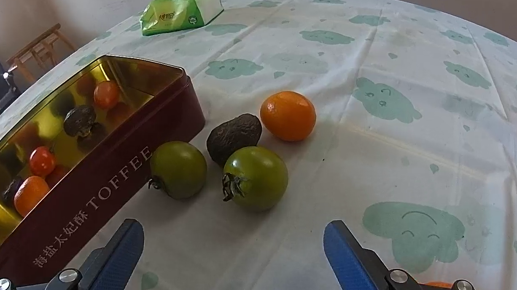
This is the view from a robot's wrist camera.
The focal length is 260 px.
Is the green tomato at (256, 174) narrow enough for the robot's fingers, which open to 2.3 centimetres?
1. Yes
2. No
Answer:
2
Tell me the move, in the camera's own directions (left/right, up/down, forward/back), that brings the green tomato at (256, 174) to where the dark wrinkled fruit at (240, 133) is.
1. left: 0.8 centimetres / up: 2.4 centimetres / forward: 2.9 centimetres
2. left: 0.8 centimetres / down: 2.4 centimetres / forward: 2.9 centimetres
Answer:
1
